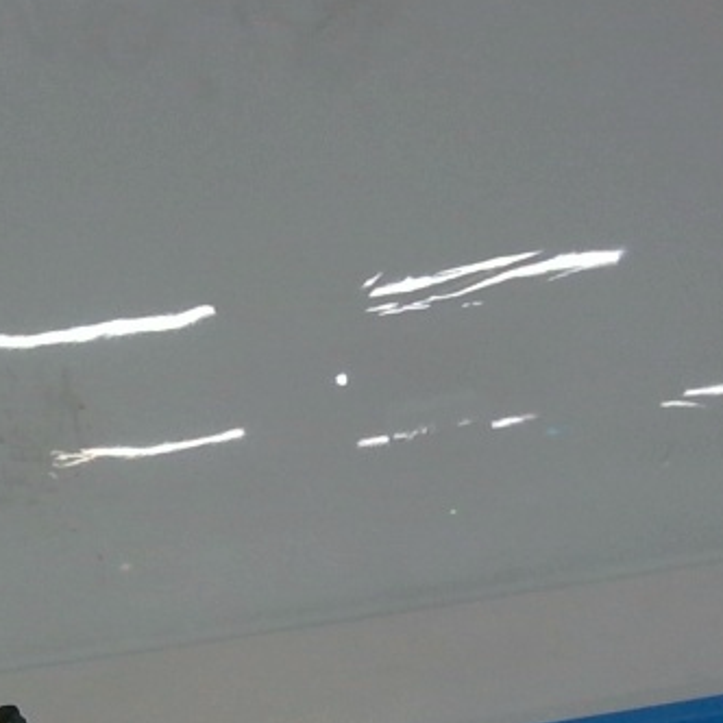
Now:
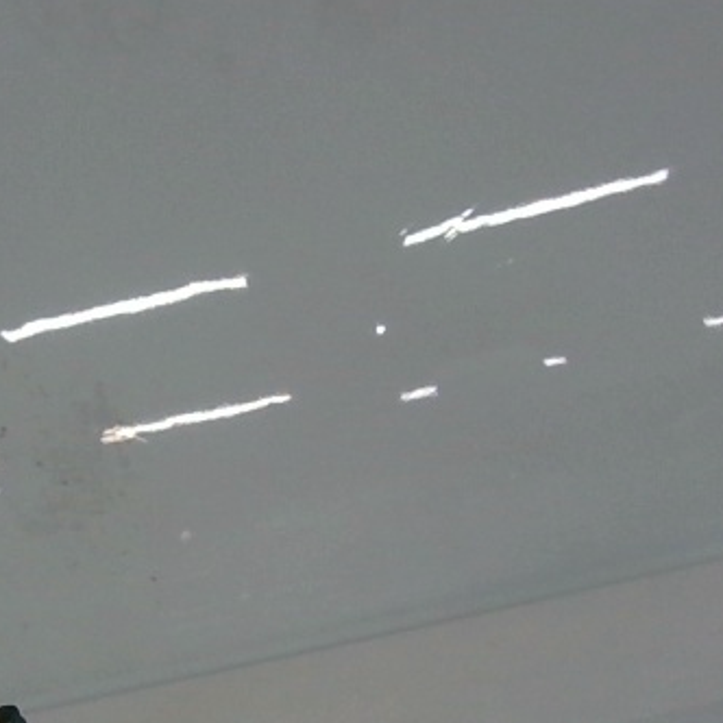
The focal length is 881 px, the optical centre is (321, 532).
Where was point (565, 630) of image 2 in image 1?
[476, 624]
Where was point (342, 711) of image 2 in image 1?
[264, 684]
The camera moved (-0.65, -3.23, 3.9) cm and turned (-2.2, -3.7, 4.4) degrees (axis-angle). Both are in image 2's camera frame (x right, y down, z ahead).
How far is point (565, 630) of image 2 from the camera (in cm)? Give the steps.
Match in image 1: (476, 624)
Lens distortion: small
With the camera's turn undone = (476, 624) rotated by (2.2, 3.7, -4.4) degrees = (540, 577)
Parallax in y = 577 − 630 = -53 px
Pixels from centre = 577 − 532 = 45 px
Depth = (focal length × move down − pixels from centre × move ahead) ÷ parallax = (881 × (-3.23) − 45 × 3.9) ÷ (-53) = (-2845.63 − 175.5) ÷ (-53) = -3021.13 ÷ (-53) = 57.0 cm
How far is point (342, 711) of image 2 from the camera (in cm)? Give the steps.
Match in image 1: (264, 684)
Lens distortion: small
With the camera's turn undone = (264, 684) rotated by (2.2, 3.7, -4.4) degrees = (332, 651)
Parallax in y = 651 − 711 = -60 px
Pixels from centre = 651 − 532 = 119 px
Depth = (focal length × move down − pixels from centre × move ahead) ÷ parallax = (881 × (-3.23) − 119 × 3.9) ÷ (-60) = (-2845.63 − 464.1) ÷ (-60) = -3309.73 ÷ (-60) = 55.2 cm
